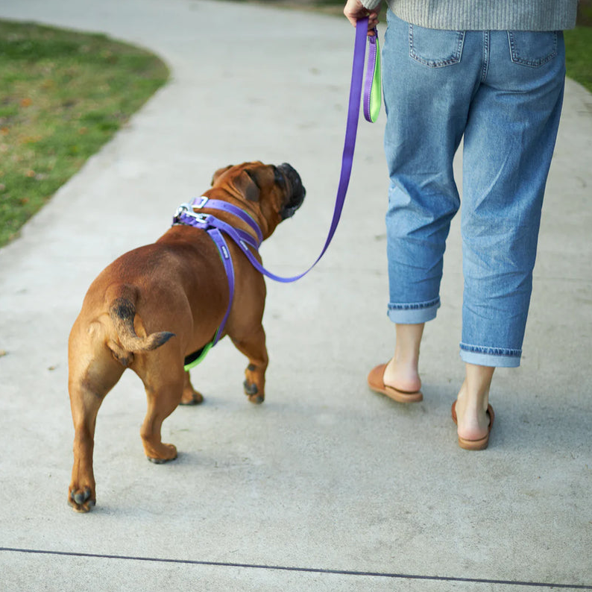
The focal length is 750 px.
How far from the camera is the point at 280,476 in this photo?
2788 mm

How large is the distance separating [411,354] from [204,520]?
3.63 ft

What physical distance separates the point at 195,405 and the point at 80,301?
3.75 feet

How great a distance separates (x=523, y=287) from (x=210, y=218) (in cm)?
121

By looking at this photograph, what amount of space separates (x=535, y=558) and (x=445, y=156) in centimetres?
141

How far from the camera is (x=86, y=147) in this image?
6.20 meters

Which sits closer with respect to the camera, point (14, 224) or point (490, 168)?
point (490, 168)

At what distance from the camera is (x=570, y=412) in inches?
122

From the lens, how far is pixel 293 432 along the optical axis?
9.98 ft

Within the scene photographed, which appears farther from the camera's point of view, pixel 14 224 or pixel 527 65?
pixel 14 224

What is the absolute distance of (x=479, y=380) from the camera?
2820 mm

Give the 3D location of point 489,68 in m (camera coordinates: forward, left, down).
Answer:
(2.46, -0.63, -0.75)

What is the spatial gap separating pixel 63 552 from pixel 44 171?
3965 mm

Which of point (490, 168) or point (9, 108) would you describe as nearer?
point (490, 168)

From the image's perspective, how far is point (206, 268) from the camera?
109 inches

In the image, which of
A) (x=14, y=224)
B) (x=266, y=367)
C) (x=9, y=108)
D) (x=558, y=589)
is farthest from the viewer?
(x=9, y=108)

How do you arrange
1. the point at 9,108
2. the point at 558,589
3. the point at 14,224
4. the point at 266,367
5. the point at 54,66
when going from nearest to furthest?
1. the point at 558,589
2. the point at 266,367
3. the point at 14,224
4. the point at 9,108
5. the point at 54,66

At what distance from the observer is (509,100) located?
8.22 ft

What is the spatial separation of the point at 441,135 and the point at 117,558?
1805mm

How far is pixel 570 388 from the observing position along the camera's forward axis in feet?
10.7

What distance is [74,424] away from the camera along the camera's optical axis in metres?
2.46

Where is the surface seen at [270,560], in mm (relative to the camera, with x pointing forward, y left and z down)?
(2388, 82, 844)

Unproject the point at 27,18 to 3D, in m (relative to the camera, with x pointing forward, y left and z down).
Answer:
(11.55, 4.15, -4.29)
